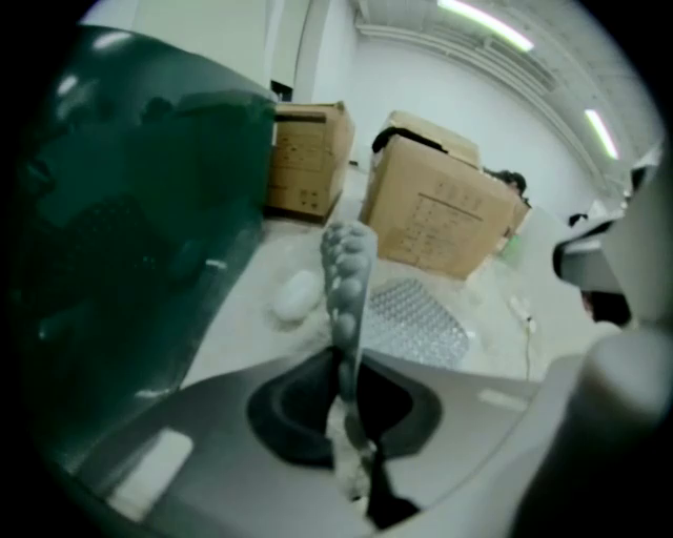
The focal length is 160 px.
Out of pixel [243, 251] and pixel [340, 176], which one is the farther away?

Pixel [340, 176]

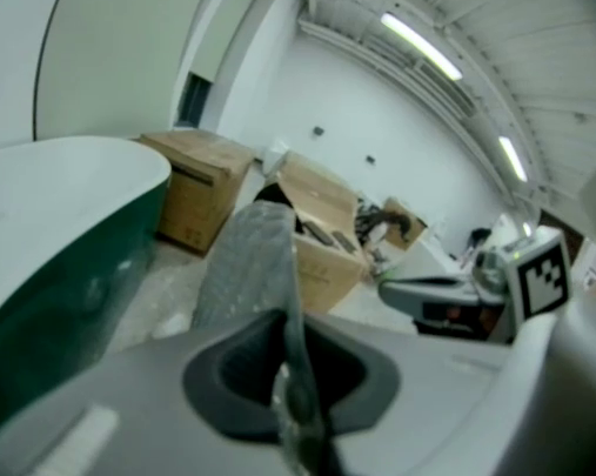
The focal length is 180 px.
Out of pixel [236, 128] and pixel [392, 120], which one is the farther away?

Pixel [392, 120]

